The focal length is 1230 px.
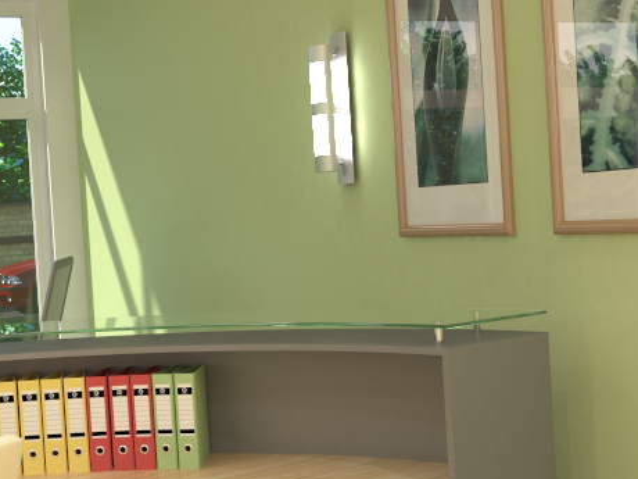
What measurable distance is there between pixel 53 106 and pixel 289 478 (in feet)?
18.0

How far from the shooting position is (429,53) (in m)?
4.19

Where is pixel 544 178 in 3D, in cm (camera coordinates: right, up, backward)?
(67, 18, -366)

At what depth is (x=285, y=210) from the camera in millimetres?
5359

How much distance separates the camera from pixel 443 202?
4.18m

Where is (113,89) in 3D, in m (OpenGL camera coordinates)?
(-1.28, 0.93, -7.58)

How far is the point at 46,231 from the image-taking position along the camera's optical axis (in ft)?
27.7

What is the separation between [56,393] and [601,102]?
70.0 inches

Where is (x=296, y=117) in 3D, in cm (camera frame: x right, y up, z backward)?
(-10, 52, -520)

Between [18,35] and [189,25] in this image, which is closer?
[189,25]

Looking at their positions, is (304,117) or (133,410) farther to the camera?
(304,117)

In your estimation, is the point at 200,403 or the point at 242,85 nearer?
the point at 200,403

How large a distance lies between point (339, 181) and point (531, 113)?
4.06ft

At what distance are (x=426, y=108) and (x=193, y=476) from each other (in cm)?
153

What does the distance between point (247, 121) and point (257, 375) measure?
214 cm

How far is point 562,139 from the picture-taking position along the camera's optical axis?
357cm

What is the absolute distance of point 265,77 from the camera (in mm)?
5456

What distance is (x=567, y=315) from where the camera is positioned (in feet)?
11.8

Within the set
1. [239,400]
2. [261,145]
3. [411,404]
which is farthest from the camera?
[261,145]

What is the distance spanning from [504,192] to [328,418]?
880 mm

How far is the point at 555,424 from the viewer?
12.1ft

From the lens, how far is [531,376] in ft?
10.9

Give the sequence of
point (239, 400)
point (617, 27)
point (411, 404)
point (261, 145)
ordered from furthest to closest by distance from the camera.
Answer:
point (261, 145) → point (239, 400) → point (411, 404) → point (617, 27)
